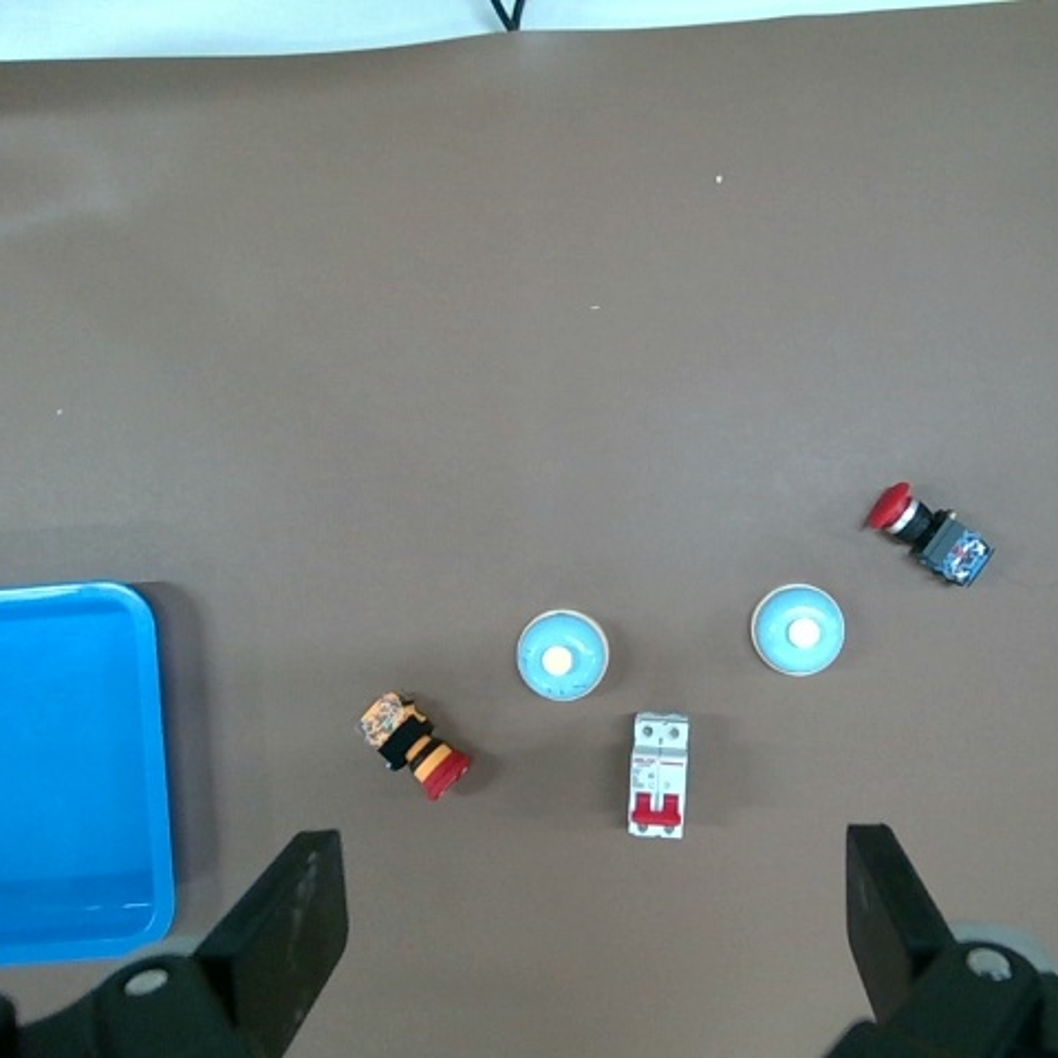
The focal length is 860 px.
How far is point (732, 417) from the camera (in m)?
0.60
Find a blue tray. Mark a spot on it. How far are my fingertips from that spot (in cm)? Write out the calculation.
Where the fingertips would meet: at (595, 843), depth ≈ 16.4 cm
Blue tray: at (56, 810), depth ≈ 61.7 cm
Forward = object depth - fingertip depth = 61.7 - 16.4 = 45.3 cm
Right of the fingertips ≈ -42.4 cm
Down from the fingertips ≈ 14.3 cm
Straight-line distance = √(forward² + right² + down²) = √(45.3² + (-42.4)² + 14.3²) = 63.7 cm
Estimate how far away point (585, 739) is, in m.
0.61
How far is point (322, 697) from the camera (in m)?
0.61
